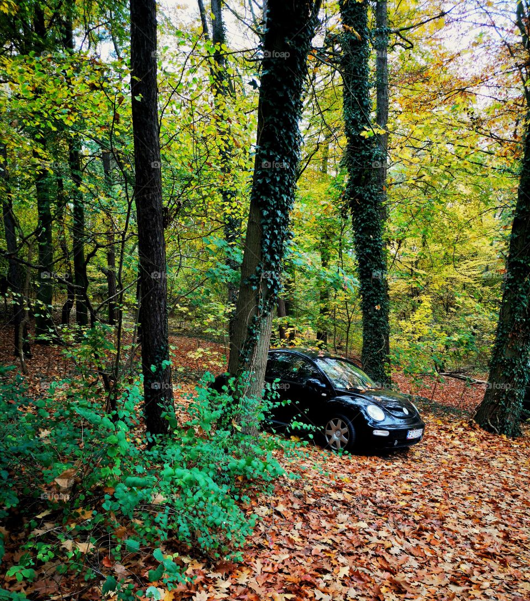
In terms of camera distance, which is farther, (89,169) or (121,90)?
(89,169)

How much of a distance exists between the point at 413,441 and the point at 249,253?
14.7 ft

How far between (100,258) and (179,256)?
11.0 m

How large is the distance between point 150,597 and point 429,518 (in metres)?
3.41

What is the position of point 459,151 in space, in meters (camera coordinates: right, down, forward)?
(5.39, -4.13, 9.15)

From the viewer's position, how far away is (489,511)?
4398 mm

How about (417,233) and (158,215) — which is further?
(417,233)

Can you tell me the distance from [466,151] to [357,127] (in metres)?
3.09

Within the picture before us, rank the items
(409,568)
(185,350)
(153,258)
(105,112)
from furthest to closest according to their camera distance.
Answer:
(185,350)
(105,112)
(153,258)
(409,568)

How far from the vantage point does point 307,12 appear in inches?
173

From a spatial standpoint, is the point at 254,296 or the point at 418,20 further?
the point at 418,20

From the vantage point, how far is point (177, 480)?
7.43 ft

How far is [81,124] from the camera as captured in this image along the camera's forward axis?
31.2 ft

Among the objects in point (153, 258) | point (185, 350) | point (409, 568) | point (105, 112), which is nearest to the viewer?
point (409, 568)

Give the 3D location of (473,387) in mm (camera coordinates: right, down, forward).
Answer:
(9101, 3797, 14430)

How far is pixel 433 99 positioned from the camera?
9047 mm

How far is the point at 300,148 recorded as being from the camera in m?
4.92

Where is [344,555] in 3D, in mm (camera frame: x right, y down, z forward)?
(772, 2471, 3197)

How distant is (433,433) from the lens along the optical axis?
7.73 meters

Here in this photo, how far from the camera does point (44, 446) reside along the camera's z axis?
2.92 metres

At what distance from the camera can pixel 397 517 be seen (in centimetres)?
399

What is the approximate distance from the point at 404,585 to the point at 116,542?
2475 mm

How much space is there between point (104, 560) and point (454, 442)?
23.7 ft
